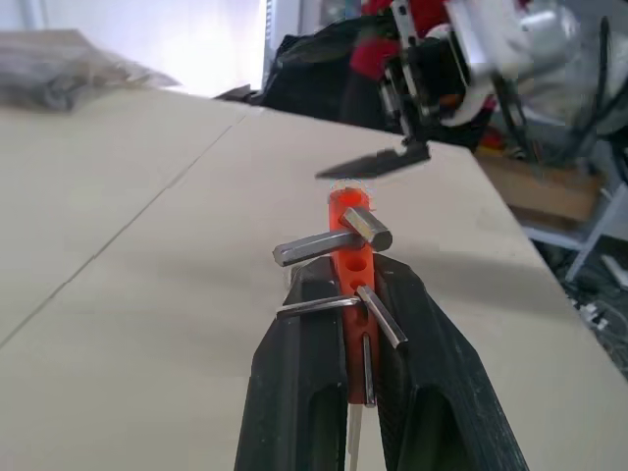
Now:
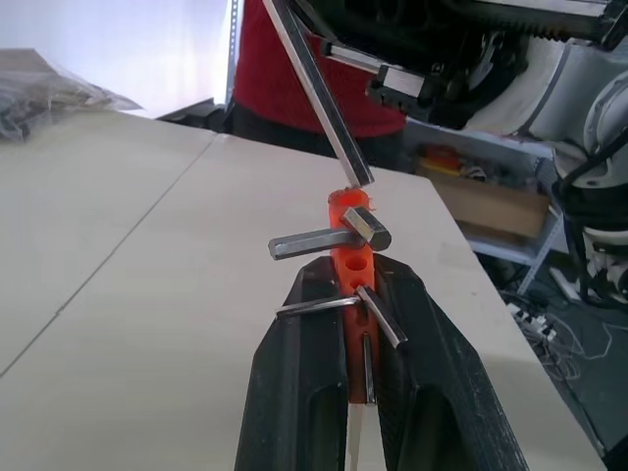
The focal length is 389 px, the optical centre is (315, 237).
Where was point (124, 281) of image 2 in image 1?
[156, 233]
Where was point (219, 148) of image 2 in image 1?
[253, 121]
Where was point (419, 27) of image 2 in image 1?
moved
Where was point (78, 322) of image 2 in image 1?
[112, 267]
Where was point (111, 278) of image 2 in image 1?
[144, 230]
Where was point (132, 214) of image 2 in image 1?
[167, 176]
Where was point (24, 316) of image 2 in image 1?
[62, 259]
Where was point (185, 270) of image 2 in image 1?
[216, 225]
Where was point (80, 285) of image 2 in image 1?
[115, 235]
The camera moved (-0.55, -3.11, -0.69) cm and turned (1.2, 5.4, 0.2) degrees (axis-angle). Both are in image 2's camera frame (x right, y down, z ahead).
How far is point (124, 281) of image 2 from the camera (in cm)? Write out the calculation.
Same point in image 1: (156, 233)
Lens distortion: small
Corrected for the turn = (156, 233) rotated by (-1.2, -5.4, -0.2) degrees = (111, 242)
Disparity in y = 242 - 281 = -39 px
Pixels from centre = 242 - 237 = 5 px
Depth = (focal length × move down - pixels from centre × move ahead) / disparity = (389 × (-3.11) - 5 × (-0.69)) / (-39) = (-1209.79 - (-3.45)) / (-39) = -1206.34 / (-39) = 30.9 cm
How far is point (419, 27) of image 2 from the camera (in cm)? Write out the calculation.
Same point in image 1: it moved, so can't triangulate
Depth by eye ≈ 11.1 cm
